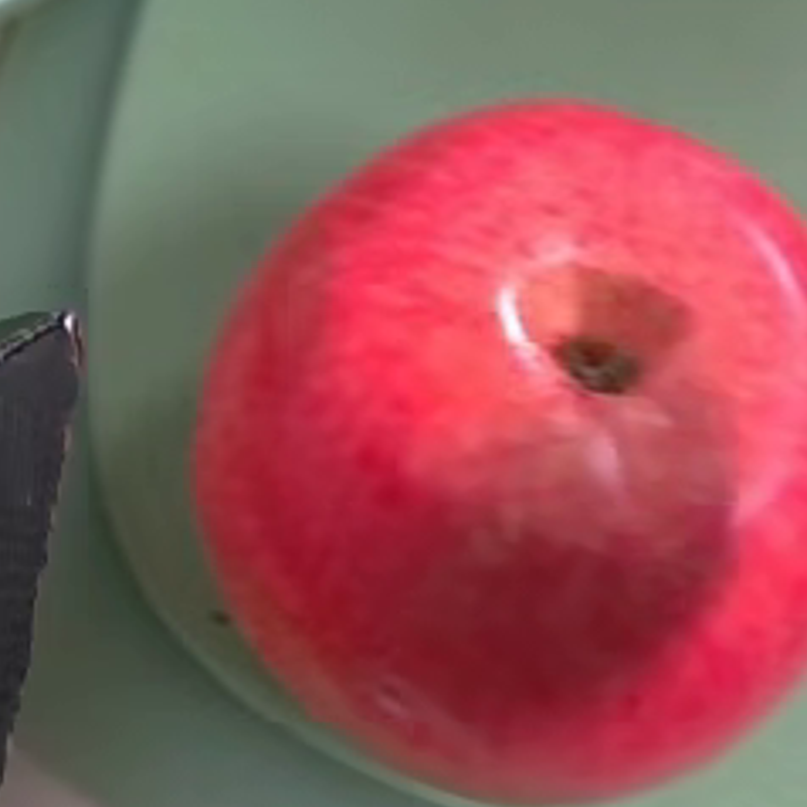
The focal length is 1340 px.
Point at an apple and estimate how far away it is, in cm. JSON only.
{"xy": [544, 439], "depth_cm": 12.3}
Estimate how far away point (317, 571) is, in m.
0.126
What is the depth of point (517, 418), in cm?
12.3
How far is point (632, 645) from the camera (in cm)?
12.2
